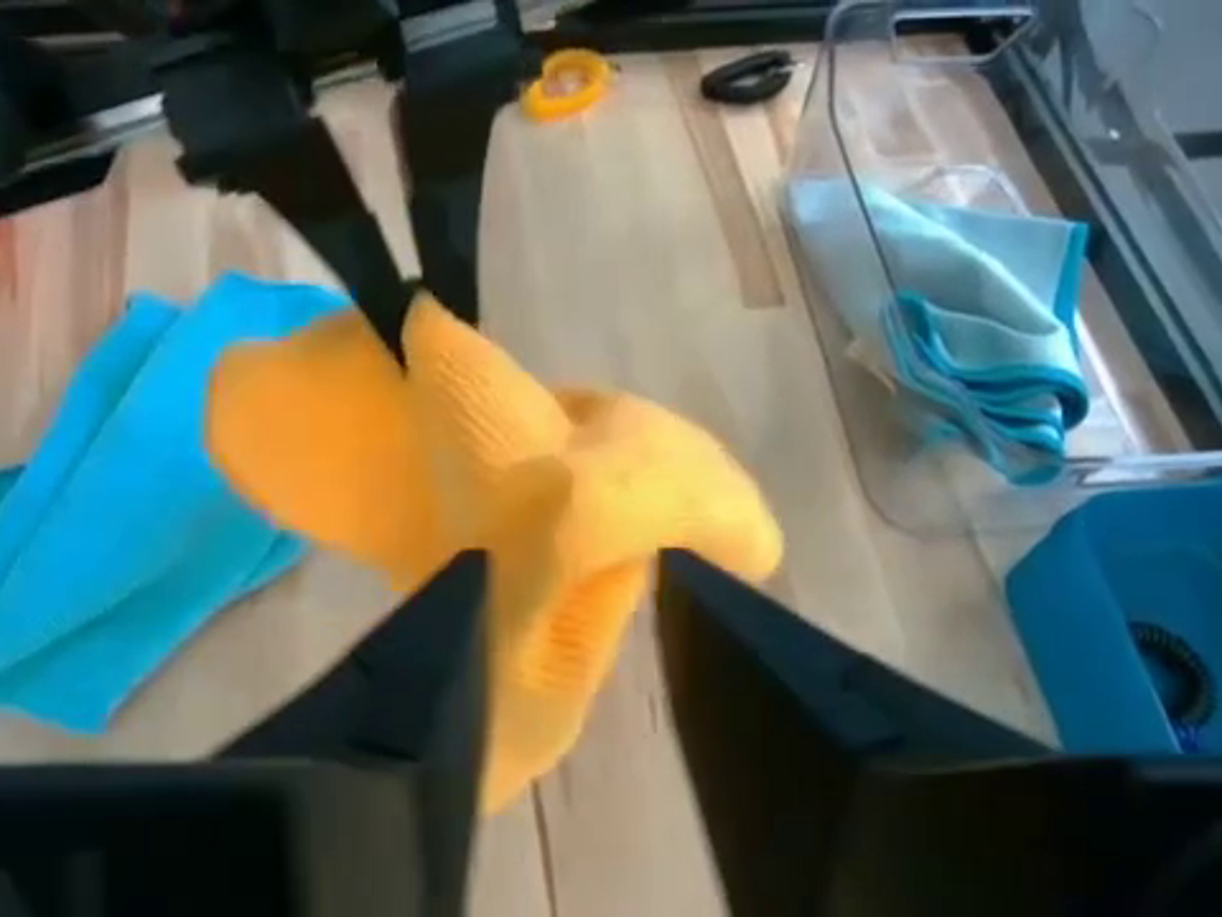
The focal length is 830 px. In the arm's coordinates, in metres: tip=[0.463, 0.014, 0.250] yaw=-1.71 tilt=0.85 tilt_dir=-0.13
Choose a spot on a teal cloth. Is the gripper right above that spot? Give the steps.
Teal cloth: pixel (70, 569)
Spot straight below the gripper: (546, 797)
Gap right in the picture ~ -0.182 m
Gap up in the picture ~ 0.075 m
Picture right, in the arm's axes = (cos(yaw), sin(yaw)) = (cos(-1.71), sin(-1.71)) = (-0.139, -0.990)
Picture up, in the arm's axes = (-sin(yaw), cos(yaw)) = (0.990, -0.139)
Move = gap right * picture right + gap up * picture up = -0.182 * (-0.139, -0.990) + 0.075 * (0.990, -0.139) = (0.100, 0.170) m
Goal = tip + move = (0.463, 0.014) + (0.100, 0.170) = (0.563, 0.184) m
Length of the move = sqrt(0.100**2 + 0.170**2) = 0.197 m
Lined up (within 0.02 m)? 0.197 >= 0.02, so no
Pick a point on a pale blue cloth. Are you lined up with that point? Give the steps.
Pale blue cloth: pixel (968, 340)
Spot straight below the gripper: (546, 797)
Gap right in the picture ~ 0.186 m
Gap up in the picture ~ 0.178 m
Picture right, in the arm's axes = (cos(yaw), sin(yaw)) = (cos(-1.71), sin(-1.71)) = (-0.139, -0.990)
Picture up, in the arm's axes = (-sin(yaw), cos(yaw)) = (0.990, -0.139)
Move = gap right * picture right + gap up * picture up = 0.186 * (-0.139, -0.990) + 0.178 * (0.990, -0.139) = (0.150, -0.209) m
Goal = tip + move = (0.463, 0.014) + (0.150, -0.209) = (0.613, -0.195) m
Length of the move = sqrt(0.150**2 + (-0.209)**2) = 0.257 m
Lined up (within 0.02 m)? 0.257 >= 0.02, so no
